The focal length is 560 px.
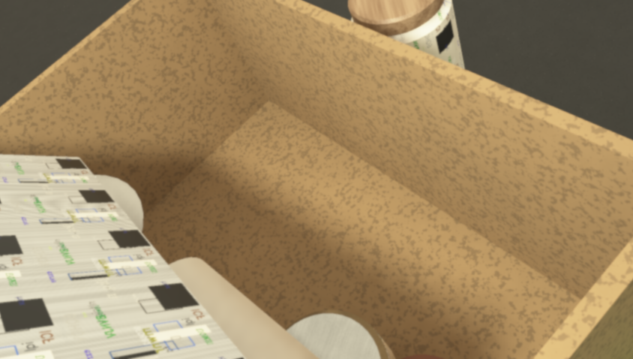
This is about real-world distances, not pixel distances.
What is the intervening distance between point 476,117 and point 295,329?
17.5 centimetres

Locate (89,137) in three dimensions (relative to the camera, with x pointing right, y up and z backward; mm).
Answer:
(-190, 35, -468)

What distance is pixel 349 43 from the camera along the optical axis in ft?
1.112

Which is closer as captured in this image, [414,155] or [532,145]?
[532,145]

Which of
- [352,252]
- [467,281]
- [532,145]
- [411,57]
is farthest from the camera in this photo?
[352,252]

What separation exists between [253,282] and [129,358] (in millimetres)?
268

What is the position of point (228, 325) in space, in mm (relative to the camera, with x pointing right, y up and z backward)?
(-45, -75, -286)

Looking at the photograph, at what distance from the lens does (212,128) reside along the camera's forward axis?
1.797 ft

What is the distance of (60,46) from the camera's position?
2.623 metres

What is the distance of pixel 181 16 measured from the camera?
0.471 m

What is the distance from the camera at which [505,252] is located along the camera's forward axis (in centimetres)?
39.8

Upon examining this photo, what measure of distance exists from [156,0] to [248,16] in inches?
3.09

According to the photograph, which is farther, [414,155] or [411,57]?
[414,155]

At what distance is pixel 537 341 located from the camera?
0.357 m

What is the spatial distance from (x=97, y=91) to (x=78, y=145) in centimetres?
4.9

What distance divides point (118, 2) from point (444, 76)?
2.710 m

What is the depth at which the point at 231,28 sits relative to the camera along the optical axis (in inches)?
19.49

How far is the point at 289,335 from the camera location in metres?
0.300

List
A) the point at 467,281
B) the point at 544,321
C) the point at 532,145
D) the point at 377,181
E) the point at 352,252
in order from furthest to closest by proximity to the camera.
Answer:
the point at 377,181 → the point at 352,252 → the point at 467,281 → the point at 544,321 → the point at 532,145

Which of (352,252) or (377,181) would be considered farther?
(377,181)

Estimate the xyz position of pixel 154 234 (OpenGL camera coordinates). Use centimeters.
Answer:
(-15.2, -5.2, -52.4)

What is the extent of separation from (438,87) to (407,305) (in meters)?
0.172

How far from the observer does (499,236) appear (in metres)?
0.387
